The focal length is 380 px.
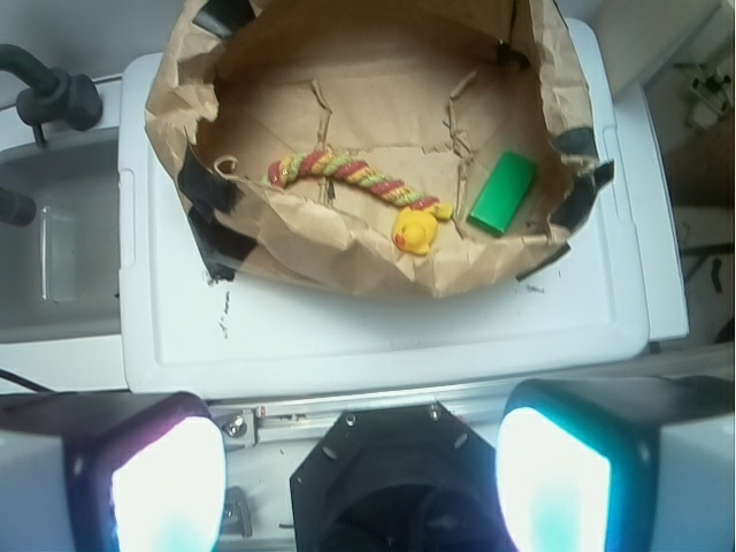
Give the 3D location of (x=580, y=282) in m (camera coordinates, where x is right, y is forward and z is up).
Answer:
(0.183, 0.295, -0.001)

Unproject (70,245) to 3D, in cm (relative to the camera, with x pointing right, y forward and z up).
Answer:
(-24.4, 31.9, 3.2)

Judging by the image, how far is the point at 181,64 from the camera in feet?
0.672

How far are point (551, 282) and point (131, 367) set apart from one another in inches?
13.53

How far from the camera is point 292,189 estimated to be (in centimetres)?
29.9

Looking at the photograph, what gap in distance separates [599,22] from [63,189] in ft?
1.619

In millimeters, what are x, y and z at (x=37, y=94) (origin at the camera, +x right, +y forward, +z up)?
(-262, 289, 156)

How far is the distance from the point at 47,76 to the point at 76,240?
138mm

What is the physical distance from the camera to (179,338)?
302mm

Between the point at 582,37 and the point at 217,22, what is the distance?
0.309 metres

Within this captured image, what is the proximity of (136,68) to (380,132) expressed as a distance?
231mm

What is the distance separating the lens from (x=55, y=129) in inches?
12.99

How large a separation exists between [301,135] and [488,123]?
15.2 cm

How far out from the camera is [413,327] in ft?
0.971

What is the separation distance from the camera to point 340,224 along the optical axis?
184mm

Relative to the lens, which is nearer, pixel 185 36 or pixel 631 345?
pixel 185 36

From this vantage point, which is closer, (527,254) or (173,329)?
(527,254)

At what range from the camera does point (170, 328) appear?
303 mm

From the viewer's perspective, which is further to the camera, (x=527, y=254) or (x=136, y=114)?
(x=136, y=114)

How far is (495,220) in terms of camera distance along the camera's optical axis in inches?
11.04

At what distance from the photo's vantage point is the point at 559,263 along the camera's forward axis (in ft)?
0.973
